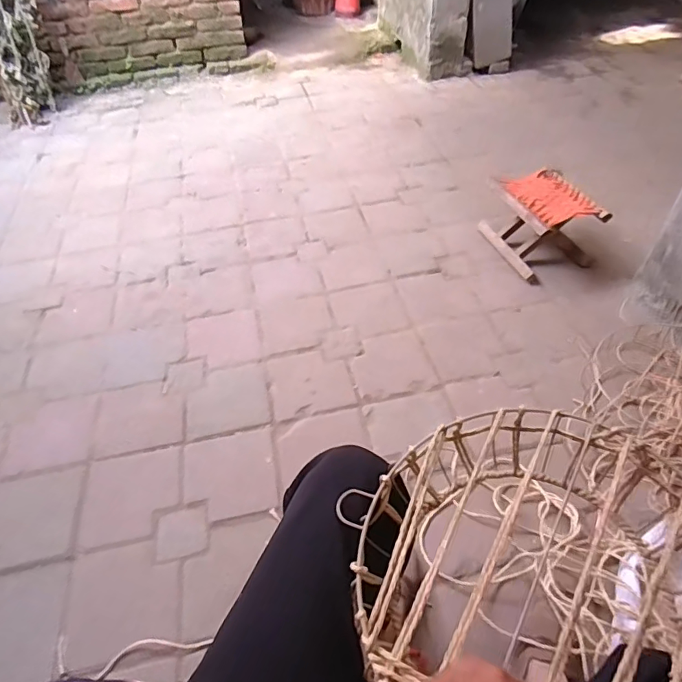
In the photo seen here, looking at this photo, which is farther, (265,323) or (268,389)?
(265,323)

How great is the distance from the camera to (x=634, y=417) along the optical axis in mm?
1091

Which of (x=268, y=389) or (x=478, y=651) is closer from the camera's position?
(x=478, y=651)

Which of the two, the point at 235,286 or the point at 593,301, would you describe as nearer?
the point at 593,301

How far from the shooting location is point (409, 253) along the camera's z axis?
1.526 metres

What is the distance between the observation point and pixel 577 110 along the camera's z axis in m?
2.261

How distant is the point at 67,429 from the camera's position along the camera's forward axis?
45.08 inches

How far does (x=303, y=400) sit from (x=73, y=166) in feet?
5.467

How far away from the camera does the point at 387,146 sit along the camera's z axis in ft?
6.677

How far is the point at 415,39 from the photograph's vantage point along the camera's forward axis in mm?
2520

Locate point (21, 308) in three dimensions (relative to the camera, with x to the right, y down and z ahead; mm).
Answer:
(-958, -96, 1452)

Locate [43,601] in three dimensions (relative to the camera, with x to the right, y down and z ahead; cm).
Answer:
(-53.5, 46.8, 87.1)

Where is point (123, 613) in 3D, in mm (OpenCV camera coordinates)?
(-374, 468, 834)

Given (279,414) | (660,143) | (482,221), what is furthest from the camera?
(660,143)

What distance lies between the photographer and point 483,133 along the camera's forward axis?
2116mm

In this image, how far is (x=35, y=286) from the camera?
151.4cm

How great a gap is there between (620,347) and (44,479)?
1410 mm

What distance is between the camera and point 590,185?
1.716 m

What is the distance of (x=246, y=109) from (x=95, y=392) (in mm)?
1729

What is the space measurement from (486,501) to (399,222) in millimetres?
1008

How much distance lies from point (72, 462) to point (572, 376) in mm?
1171

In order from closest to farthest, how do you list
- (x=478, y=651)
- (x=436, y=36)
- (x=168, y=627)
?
(x=478, y=651) → (x=168, y=627) → (x=436, y=36)

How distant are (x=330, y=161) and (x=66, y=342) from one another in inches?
47.36
